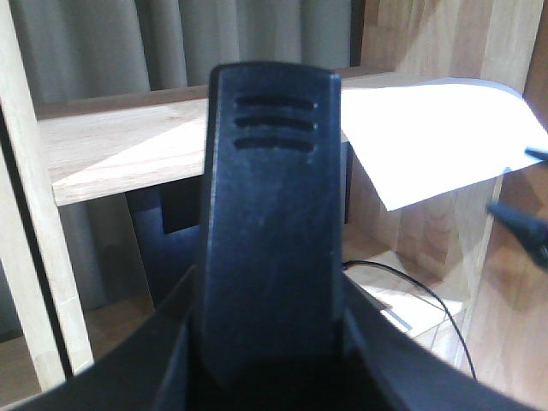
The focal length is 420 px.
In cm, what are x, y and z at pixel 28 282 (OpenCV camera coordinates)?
(-17.1, 7.1, 31.3)

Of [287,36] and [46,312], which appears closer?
[46,312]

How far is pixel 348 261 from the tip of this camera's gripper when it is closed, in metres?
0.700

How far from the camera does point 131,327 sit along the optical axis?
0.644m

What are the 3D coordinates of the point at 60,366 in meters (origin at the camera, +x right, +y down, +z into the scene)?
(-0.166, 0.148, 0.350)

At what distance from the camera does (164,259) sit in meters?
0.653

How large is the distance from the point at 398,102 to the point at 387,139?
0.088 metres

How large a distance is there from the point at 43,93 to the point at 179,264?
0.310 m

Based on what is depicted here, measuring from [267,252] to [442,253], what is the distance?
0.720m

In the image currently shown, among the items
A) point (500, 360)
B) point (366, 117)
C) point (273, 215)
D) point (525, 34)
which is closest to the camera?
point (273, 215)

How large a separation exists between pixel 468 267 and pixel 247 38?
0.520 metres

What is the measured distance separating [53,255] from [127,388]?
286mm

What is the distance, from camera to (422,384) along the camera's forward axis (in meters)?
0.064

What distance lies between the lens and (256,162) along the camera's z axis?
9.2 centimetres

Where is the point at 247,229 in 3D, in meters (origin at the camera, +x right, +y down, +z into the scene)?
(-0.003, 0.009, 0.090)

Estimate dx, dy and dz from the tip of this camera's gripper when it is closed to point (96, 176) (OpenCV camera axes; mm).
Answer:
(-125, -37, 199)

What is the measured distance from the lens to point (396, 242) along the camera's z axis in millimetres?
823

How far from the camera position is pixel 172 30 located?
0.630 metres

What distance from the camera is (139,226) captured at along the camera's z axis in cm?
61.9

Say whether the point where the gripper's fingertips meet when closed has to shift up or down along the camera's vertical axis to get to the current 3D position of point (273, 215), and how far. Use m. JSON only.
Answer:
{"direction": "up", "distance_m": 0.024}

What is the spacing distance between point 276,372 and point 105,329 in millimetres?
637

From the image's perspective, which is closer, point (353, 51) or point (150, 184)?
point (150, 184)

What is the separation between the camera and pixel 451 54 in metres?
0.622

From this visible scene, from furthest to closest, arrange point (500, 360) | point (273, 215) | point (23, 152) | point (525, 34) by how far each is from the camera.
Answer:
point (500, 360)
point (525, 34)
point (23, 152)
point (273, 215)

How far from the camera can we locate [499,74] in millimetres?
583

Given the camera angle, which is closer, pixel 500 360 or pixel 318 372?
pixel 318 372

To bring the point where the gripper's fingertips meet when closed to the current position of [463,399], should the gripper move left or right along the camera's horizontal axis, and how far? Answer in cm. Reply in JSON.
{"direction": "right", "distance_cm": 2.7}
